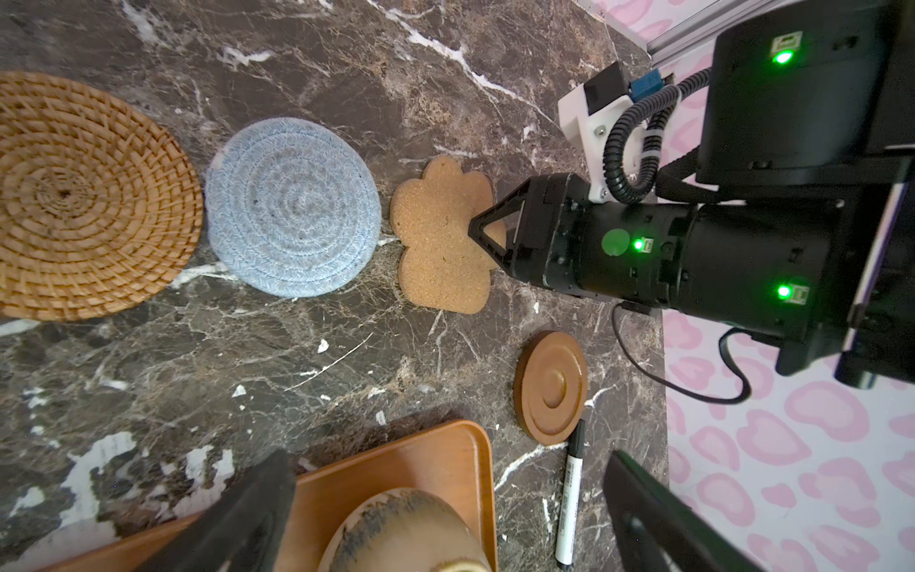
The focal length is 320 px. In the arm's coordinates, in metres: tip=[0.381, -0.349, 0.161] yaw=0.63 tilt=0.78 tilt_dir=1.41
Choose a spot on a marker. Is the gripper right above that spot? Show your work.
Marker: at (576, 439)
Spot straight below the gripper: (314, 378)
Gap right in the picture ≈ 0.277 m
Gap up in the picture ≈ -0.097 m
Picture right, in the arm's axes = (cos(yaw), sin(yaw)) = (cos(0.63), sin(0.63)) = (0.808, 0.589)
Picture up, in the arm's axes = (-sin(yaw), cos(yaw)) = (-0.589, 0.808)
Move = gap right * picture right + gap up * picture up = 0.277 * (0.808, 0.589) + (-0.097) * (-0.589, 0.808) = (0.281, 0.085) m
Goal = tip + move = (0.381, -0.349) + (0.281, 0.085) = (0.662, -0.264) m
Distance to move = sqrt(0.281^2 + 0.085^2) = 0.294 m
Lined up (within 0.02 m)? 0.294 >= 0.02, so no
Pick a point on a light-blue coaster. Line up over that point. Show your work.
Light-blue coaster: at (290, 193)
Spot straight below the gripper: (314, 378)
Gap right in the picture ≈ -0.018 m
Gap up in the picture ≈ 0.112 m
Picture right, in the arm's axes = (cos(yaw), sin(yaw)) = (cos(0.63), sin(0.63)) = (0.808, 0.589)
Picture up, in the arm's axes = (-sin(yaw), cos(yaw)) = (-0.589, 0.808)
Move = gap right * picture right + gap up * picture up = -0.018 * (0.808, 0.589) + 0.112 * (-0.589, 0.808) = (-0.081, 0.080) m
Goal = tip + move = (0.381, -0.349) + (-0.081, 0.080) = (0.300, -0.269) m
Distance to move = sqrt((-0.081)^2 + 0.080^2) = 0.114 m
Lined up before the move (within 0.02 m)? 0.114 >= 0.02, so no
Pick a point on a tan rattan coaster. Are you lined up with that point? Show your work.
Tan rattan coaster: at (100, 199)
Spot straight below the gripper: (314, 378)
Gap right in the picture ≈ -0.104 m
Gap up in the picture ≈ 0.095 m
Picture right, in the arm's axes = (cos(yaw), sin(yaw)) = (cos(0.63), sin(0.63)) = (0.808, 0.589)
Picture up, in the arm's axes = (-sin(yaw), cos(yaw)) = (-0.589, 0.808)
Move = gap right * picture right + gap up * picture up = -0.104 * (0.808, 0.589) + 0.095 * (-0.589, 0.808) = (-0.140, 0.016) m
Goal = tip + move = (0.381, -0.349) + (-0.140, 0.016) = (0.241, -0.333) m
Distance to move = sqrt((-0.140)^2 + 0.016^2) = 0.141 m
Lined up (within 0.02 m)? 0.141 >= 0.02, so no
